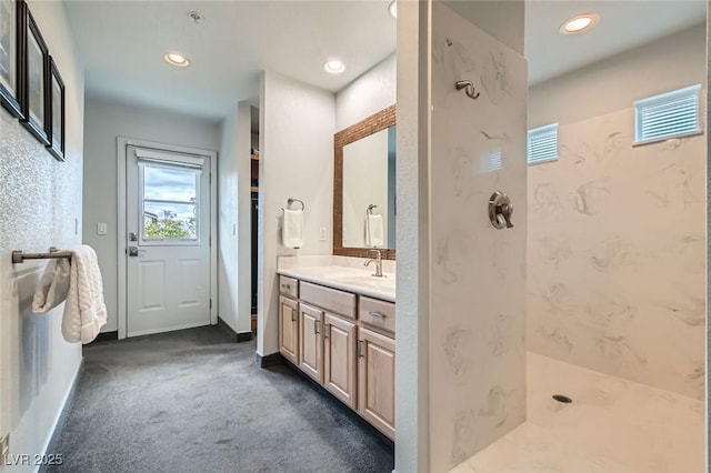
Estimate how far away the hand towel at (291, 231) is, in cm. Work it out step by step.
Endpoints: (292, 209), (292, 248)
Real size ≈ 33.0 cm
Size in the image = 248 - 209 = 39 px
Focal length ≈ 330 px
Depth = focal length × real size / size in the image = 330 × 33.0 / 39 = 279.2 cm
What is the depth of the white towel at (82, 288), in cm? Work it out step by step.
Endpoints: (84, 244), (84, 344)
Real size ≈ 38.6 cm
Size in the image = 344 - 244 = 100 px
Depth = focal length × real size / size in the image = 330 × 38.6 / 100 = 127.4 cm
